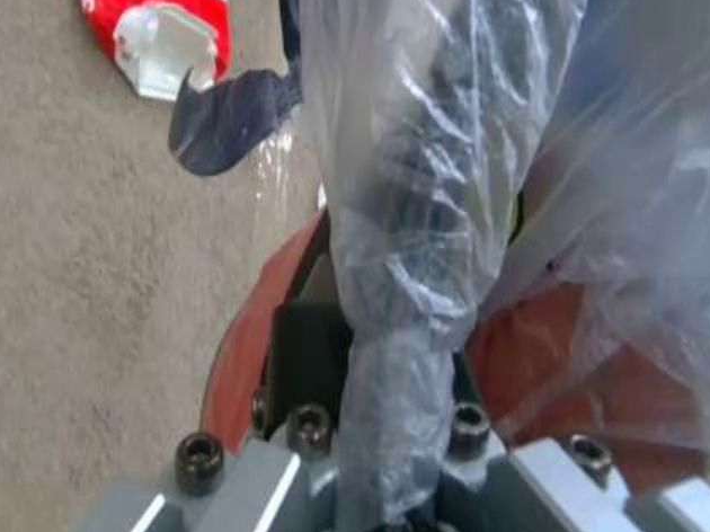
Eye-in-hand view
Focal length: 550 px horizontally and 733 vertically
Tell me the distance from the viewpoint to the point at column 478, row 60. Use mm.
97
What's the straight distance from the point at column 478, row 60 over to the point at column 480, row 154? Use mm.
12
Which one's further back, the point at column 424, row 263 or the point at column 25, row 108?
point at column 25, row 108
